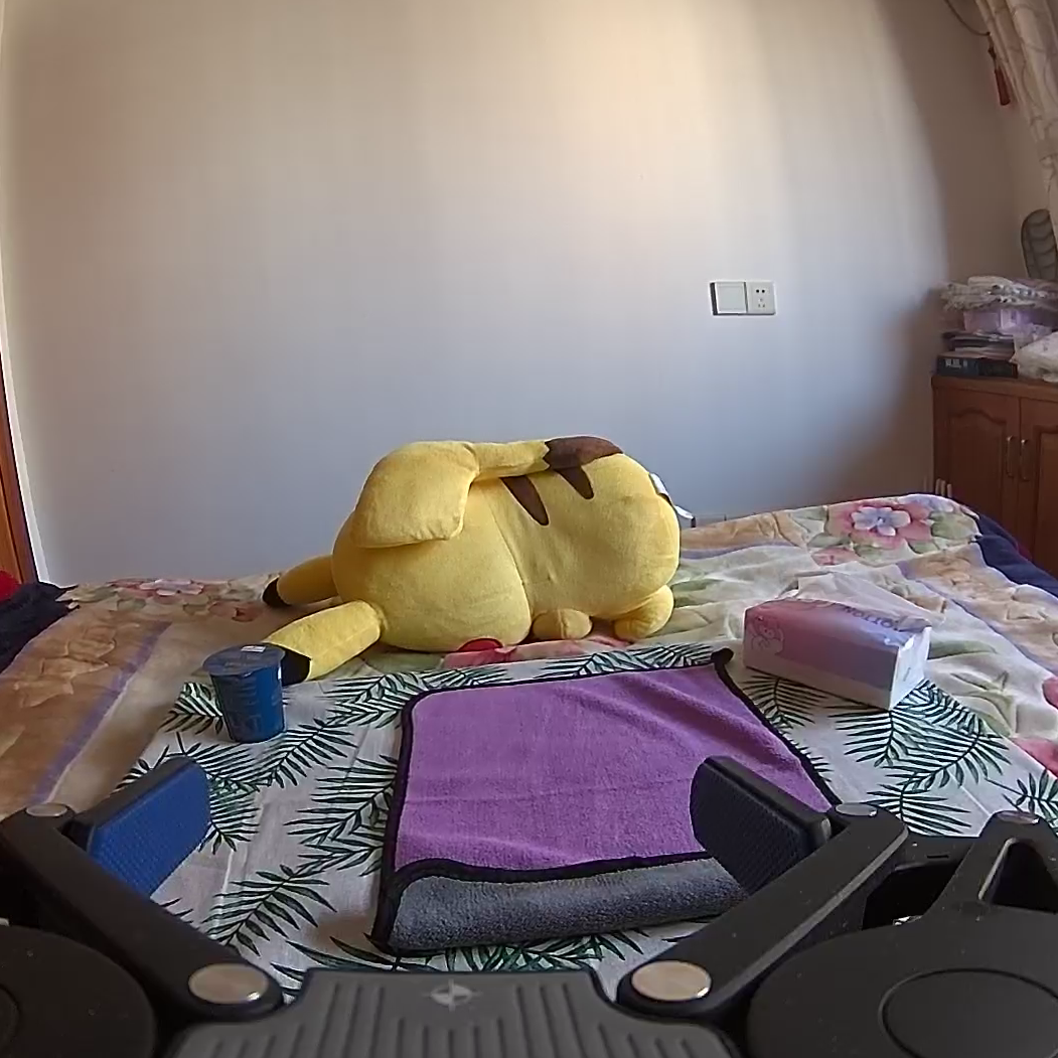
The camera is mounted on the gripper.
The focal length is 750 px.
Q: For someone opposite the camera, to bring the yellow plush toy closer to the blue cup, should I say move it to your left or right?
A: right
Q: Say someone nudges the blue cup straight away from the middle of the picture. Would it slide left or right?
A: left
